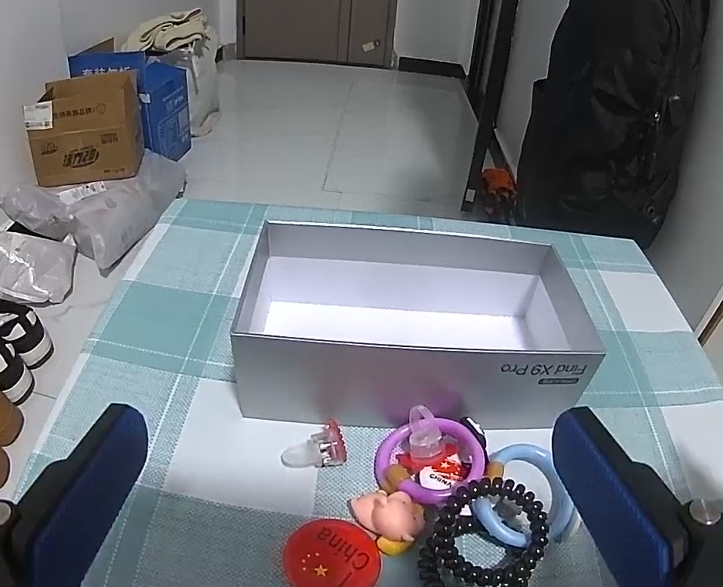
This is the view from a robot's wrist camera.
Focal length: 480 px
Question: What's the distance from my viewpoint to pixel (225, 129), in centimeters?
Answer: Roughly 154.6 cm from the viewpoint.

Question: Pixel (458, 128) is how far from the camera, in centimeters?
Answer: The depth is 173.0 cm.

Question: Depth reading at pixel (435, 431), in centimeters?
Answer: Pixel (435, 431) sits about 22.3 cm away.

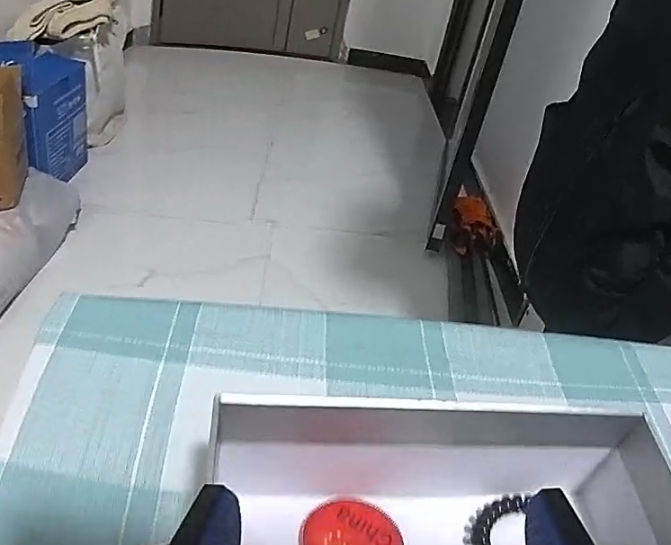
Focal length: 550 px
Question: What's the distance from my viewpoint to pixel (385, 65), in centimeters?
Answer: Roughly 231.2 cm from the viewpoint.

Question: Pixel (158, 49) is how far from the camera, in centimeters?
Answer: The depth is 218.6 cm.

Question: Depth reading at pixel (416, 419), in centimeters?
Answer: Pixel (416, 419) sits about 19.7 cm away.

